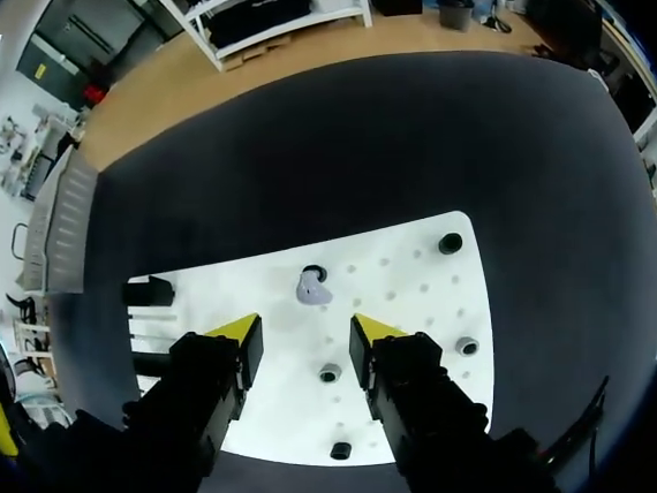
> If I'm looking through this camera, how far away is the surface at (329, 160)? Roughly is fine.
17 centimeters
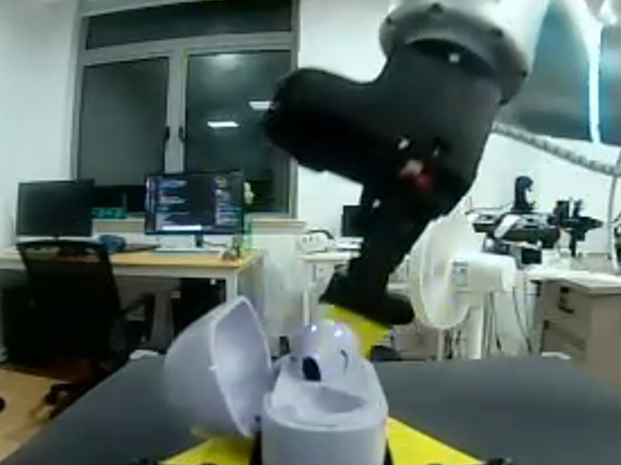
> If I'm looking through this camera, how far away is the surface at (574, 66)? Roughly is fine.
29 centimeters
